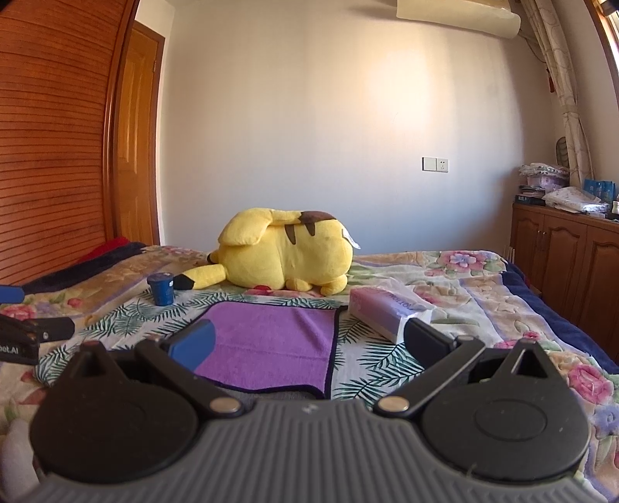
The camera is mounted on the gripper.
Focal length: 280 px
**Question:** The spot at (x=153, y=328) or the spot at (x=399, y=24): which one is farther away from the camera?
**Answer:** The spot at (x=399, y=24)

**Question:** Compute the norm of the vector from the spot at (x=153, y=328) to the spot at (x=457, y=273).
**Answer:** Roughly 2.8 ft

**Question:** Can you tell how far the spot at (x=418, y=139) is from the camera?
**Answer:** Roughly 5.0 ft

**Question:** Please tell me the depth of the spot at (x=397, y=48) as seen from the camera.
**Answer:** Roughly 4.6 ft

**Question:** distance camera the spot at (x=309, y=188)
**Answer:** Roughly 5.5 ft

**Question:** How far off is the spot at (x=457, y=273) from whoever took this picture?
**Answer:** Roughly 2.8 ft

